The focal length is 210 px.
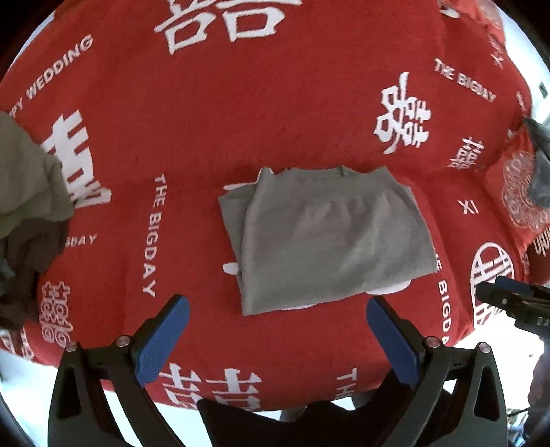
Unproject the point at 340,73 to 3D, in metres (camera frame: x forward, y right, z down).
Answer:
(0.306, 0.121, -0.306)

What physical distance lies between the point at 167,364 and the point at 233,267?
23.7cm

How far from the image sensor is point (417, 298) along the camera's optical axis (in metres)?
0.37

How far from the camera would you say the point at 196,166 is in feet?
1.44

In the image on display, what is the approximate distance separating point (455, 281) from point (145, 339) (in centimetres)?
63.5

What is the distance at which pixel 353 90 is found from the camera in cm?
33.3

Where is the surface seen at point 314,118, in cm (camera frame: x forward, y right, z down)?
(37.5, 7.4, -23.2)

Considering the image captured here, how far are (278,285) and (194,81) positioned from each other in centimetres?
40.2

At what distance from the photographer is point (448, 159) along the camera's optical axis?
47.8 centimetres

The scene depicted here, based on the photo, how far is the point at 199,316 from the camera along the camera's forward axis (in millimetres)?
346

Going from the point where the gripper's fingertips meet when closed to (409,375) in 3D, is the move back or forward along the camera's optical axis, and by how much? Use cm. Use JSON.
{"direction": "back", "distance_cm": 7.1}

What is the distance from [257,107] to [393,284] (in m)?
0.44

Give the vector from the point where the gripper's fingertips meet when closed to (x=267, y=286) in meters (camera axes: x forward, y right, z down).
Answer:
(0.227, -0.015, 0.055)

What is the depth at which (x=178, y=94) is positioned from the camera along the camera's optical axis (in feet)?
0.98

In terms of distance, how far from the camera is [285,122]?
0.38m

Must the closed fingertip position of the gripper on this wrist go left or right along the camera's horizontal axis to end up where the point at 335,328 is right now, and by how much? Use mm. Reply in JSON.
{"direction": "right", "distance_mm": 106}

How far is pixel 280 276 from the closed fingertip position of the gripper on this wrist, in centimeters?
24.1

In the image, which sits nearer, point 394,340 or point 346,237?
point 394,340

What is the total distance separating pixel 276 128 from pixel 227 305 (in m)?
0.35

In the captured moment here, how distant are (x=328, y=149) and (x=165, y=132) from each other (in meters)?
0.35

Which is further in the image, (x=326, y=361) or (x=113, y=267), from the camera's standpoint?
(x=113, y=267)

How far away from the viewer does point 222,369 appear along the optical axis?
1.025 feet

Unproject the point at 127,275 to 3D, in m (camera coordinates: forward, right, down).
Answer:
(0.385, -0.335, 0.093)

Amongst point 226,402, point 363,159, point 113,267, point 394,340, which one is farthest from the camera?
point 363,159

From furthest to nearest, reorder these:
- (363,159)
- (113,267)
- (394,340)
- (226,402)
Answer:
(363,159) > (113,267) > (226,402) > (394,340)

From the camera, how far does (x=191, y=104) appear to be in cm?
31.9

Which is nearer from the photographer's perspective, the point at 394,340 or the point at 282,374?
the point at 394,340
